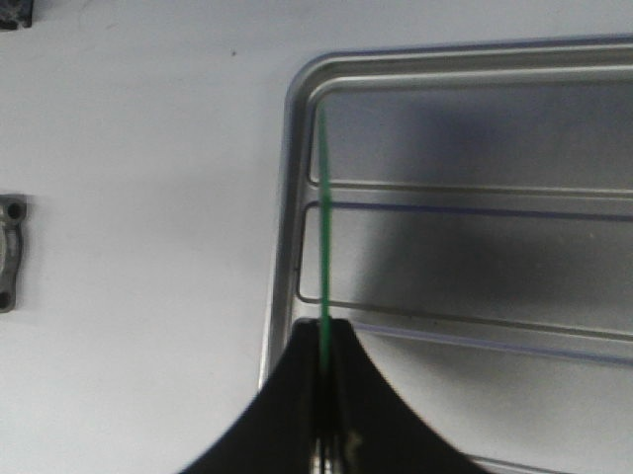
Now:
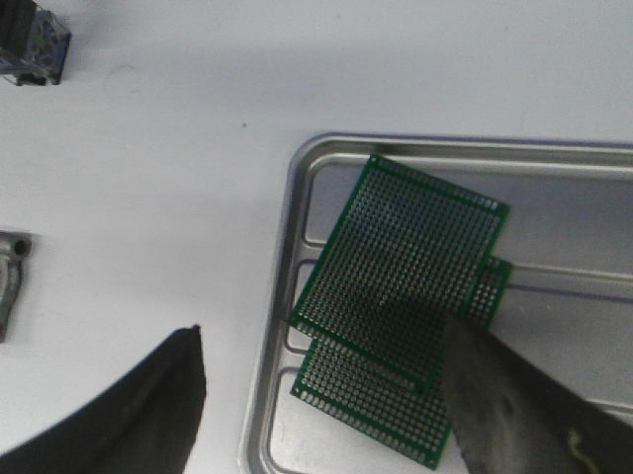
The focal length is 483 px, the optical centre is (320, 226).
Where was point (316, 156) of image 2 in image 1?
[316, 83]
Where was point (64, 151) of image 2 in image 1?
[45, 102]
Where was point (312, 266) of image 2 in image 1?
[319, 209]
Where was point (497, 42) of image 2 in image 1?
out of view
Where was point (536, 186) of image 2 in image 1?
[577, 94]
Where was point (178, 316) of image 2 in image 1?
[185, 270]
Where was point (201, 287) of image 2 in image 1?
[204, 240]
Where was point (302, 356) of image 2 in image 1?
[316, 306]
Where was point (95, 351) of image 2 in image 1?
[104, 312]
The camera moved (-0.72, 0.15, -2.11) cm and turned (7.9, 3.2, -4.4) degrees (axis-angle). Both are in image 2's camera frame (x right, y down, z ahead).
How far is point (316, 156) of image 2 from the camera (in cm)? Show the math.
Same point in image 1: (316, 83)
Lens distortion: small
Without the rotation = (316, 83) rotated by (-7.9, -3.2, 4.4) degrees = (298, 152)
Disparity in x = 298 − 316 = -18 px
Pixels from centre = 298 − 320 = -22 px
Depth = (focal length × move right − pixels from centre × move ahead) / disparity = (483 × (-0.72) − (-22) × (-2.11)) / (-18) = (-347.76 − 46.42) / (-18) = -394.18 / (-18) = 21.9 cm
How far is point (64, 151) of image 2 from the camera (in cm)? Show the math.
Same point in image 1: (45, 102)
Lens distortion: small
Without the rotation = (45, 102) rotated by (-7.9, -3.2, 4.4) degrees = (25, 146)
Disparity in x = 25 − 64 = -39 px
Pixels from centre = 25 − 320 = -295 px
Depth = (focal length × move right − pixels from centre × move ahead) / disparity = (483 × (-0.72) − (-295) × (-2.11)) / (-39) = (-347.76 − 622.45) / (-39) = -970.21 / (-39) = 24.9 cm
